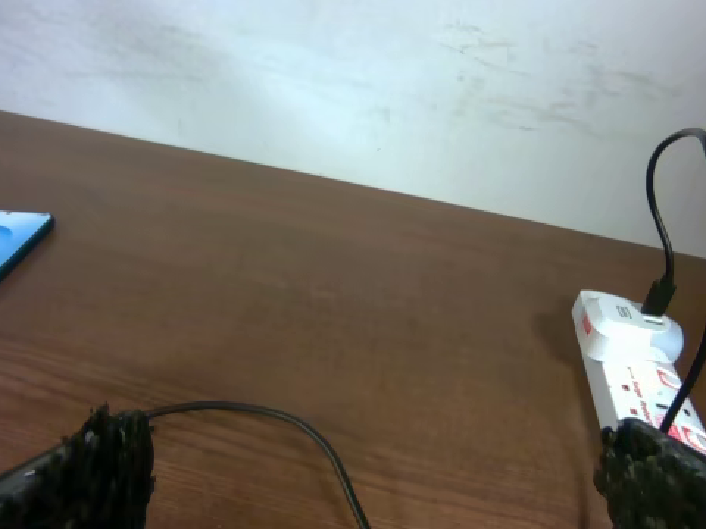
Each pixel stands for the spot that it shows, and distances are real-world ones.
est. distance the spot at column 184, row 143 to the spot at column 100, row 290: 326 millimetres.
deeper of the spot at column 100, row 290 and the spot at column 218, row 372: The spot at column 100, row 290.
nearest to cam (the spot at column 184, row 143|the spot at column 109, row 272): The spot at column 109, row 272.
more distant of the spot at column 47, row 500 / the spot at column 97, row 80: The spot at column 97, row 80.
viewer distance to the spot at column 599, row 102: 518 millimetres.
